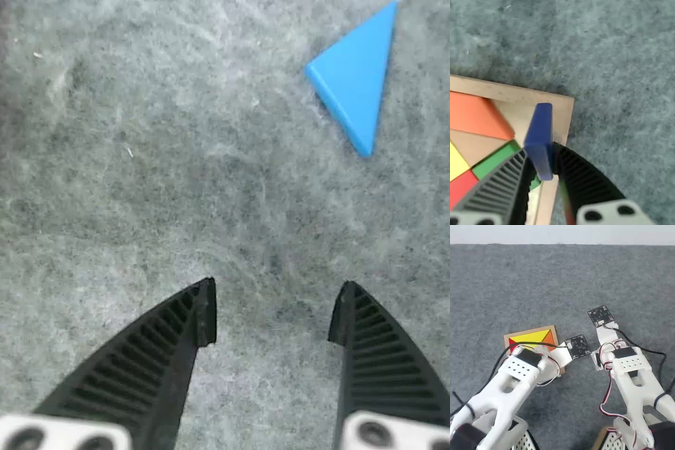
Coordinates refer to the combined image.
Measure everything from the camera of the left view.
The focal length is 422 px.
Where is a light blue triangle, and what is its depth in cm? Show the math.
Location: (359, 80)
Edge pixels: (306, 65), (384, 79)
Size in the image = √((384 - 306)² + (79 - 65)²) = 79 px
Real size ≈ 2.5 cm
Depth = focal length · real size / size in the image = 422 · 2.5 / 79 = 13.4 cm
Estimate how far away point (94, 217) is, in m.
0.14
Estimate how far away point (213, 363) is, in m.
0.14
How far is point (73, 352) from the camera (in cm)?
14.0
